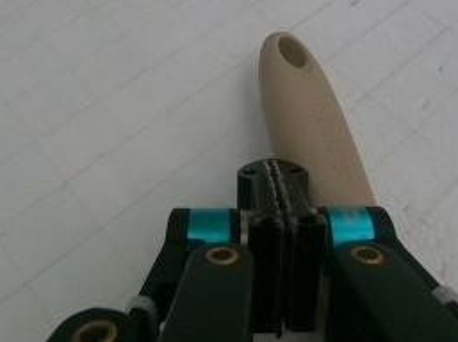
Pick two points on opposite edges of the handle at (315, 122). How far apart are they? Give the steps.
Physical size ≈ 1.8 cm
Endpoints: (271, 140), (340, 113)
Size in the image = √((340 − 271)² + (140 − 113)²) = 74 px
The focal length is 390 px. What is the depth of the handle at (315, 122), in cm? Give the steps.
Depth = focal length × physical size / size in the image = 390 × 1.8 / 74 = 9.5 cm
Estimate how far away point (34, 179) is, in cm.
11.7
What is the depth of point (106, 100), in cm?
13.0
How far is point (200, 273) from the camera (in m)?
0.063
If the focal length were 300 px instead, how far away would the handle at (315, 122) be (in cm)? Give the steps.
Depth = focal length × physical size / size in the image = 300 × 1.8 / 74 = 7.3 cm
